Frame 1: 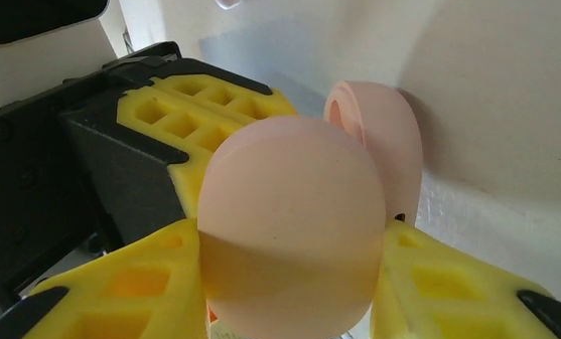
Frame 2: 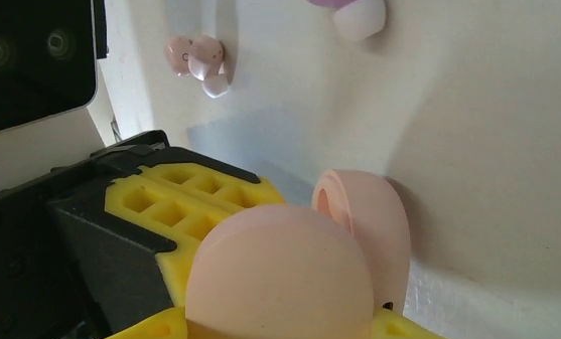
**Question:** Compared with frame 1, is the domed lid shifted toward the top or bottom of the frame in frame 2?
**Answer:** Bottom

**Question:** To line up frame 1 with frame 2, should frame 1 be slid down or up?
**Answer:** Down

